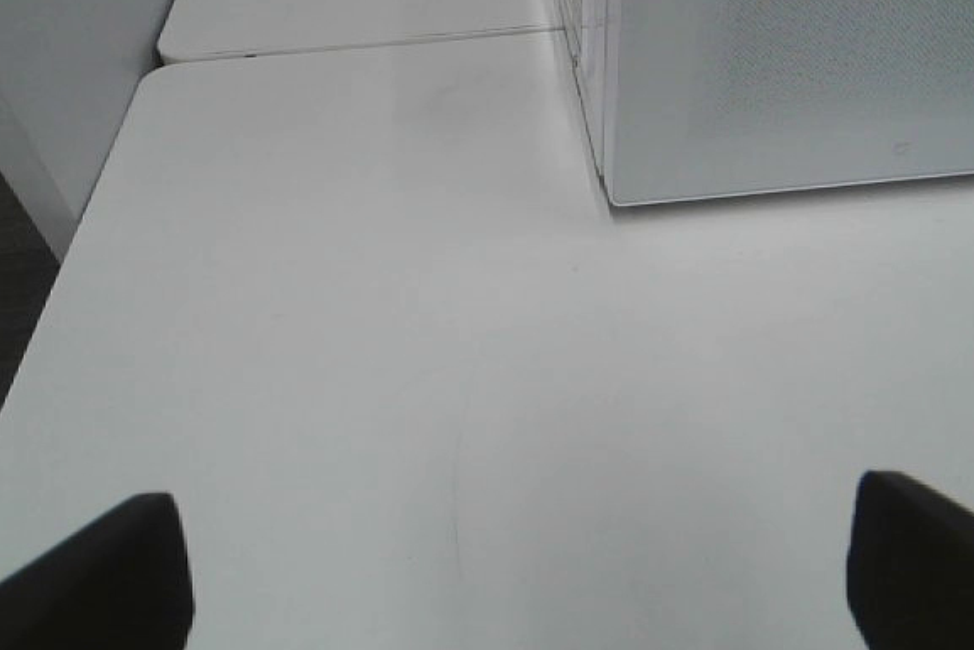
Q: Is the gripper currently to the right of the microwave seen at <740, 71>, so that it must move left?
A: no
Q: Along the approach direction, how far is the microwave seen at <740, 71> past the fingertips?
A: 37.8 centimeters in the pointing direction.
